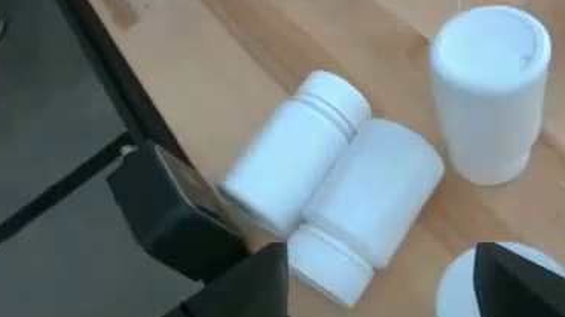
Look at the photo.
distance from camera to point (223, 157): 27.3 cm
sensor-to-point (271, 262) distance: 9.4 cm
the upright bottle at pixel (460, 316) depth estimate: 15.0 cm
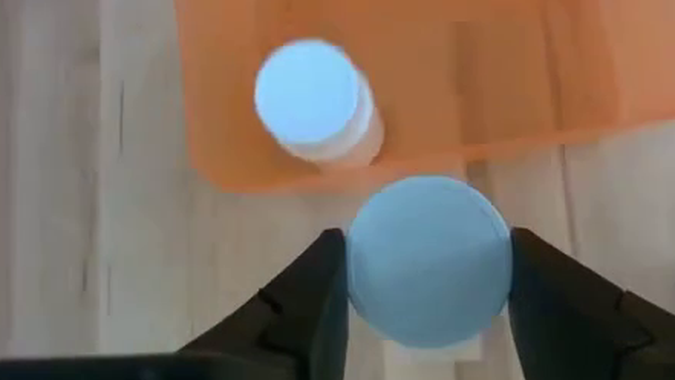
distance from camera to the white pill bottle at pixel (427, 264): 10.5 cm
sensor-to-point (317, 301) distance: 7.4 cm
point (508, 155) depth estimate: 22.3 cm
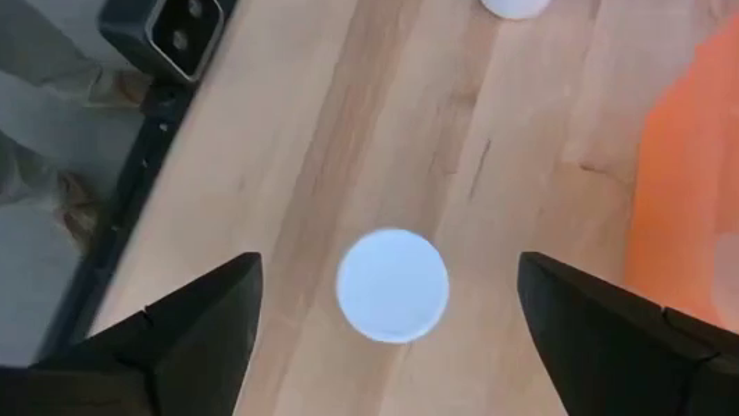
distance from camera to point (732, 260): 17.2 cm
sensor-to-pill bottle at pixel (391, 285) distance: 14.4 cm
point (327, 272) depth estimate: 21.6 cm
